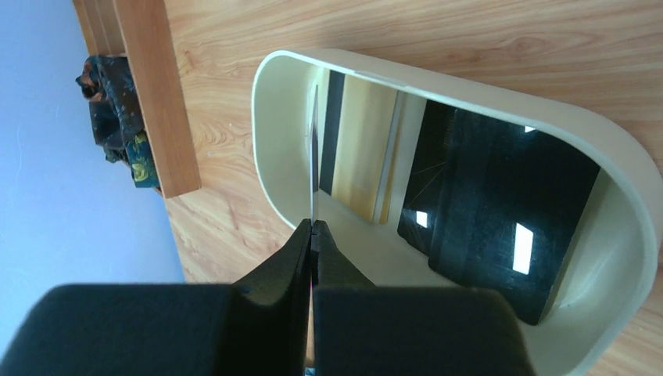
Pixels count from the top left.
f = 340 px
the dish seen at (626,180) distance to camera - 78 mm
farther object (the spot at pixel (537,309) | the spot at pixel (46,107)) - the spot at pixel (46,107)
the spot at pixel (327,207) camera distance - 214 mm
